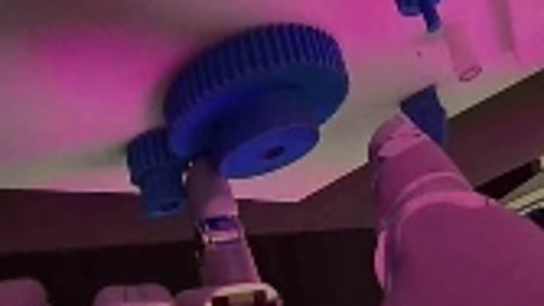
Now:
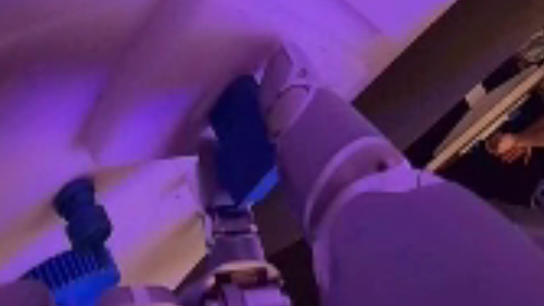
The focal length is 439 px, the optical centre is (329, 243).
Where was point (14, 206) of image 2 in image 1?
out of view
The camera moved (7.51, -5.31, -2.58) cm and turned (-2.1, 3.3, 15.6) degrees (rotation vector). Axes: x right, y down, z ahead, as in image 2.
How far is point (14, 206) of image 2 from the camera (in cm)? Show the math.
In image 1: out of view, so can't triangulate
Depth by eye ~ 10.4 cm
